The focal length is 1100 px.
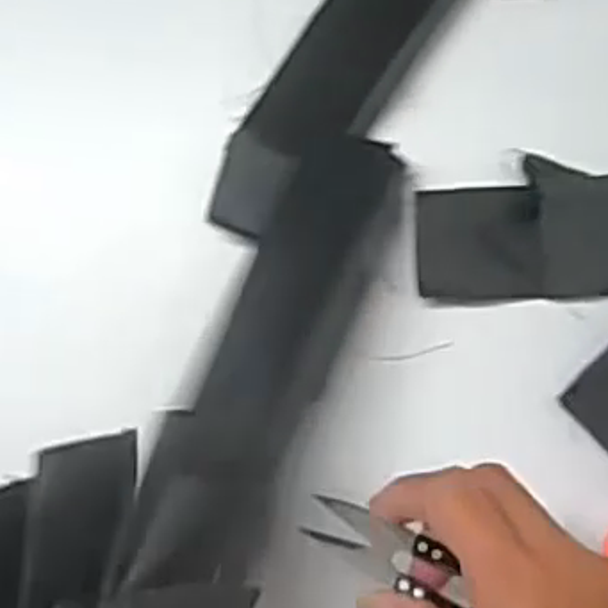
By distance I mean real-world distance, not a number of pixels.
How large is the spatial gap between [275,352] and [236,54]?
5.86 inches

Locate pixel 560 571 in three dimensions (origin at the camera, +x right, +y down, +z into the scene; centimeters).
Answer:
(7.2, 7.4, 30.9)

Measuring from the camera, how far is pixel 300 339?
0.40 metres

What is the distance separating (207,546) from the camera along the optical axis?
12.68 inches

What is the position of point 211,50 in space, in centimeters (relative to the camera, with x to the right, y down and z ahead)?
(-4.1, -11.1, 48.0)

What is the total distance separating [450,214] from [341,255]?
0.05m

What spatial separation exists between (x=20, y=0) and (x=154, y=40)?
2.51 inches

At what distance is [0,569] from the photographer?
0.31 metres

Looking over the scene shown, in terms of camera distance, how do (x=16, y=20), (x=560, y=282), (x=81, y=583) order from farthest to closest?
(x=16, y=20) → (x=560, y=282) → (x=81, y=583)

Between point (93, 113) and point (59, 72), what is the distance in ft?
0.08

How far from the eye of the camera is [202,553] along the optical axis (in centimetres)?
32.1

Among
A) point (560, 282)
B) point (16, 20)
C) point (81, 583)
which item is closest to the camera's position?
point (81, 583)

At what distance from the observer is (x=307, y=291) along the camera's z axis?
1.347 ft

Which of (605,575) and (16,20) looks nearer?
(605,575)

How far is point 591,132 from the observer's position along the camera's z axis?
440 millimetres

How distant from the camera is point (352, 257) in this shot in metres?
0.42

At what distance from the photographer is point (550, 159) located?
17.19 inches

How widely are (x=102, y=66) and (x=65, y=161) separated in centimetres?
4.5

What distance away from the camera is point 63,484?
0.31 metres

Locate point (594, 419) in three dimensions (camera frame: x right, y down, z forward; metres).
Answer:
(0.113, 0.045, 0.429)

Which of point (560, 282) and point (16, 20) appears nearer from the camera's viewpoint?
point (560, 282)

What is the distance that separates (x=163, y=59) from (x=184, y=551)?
246 mm
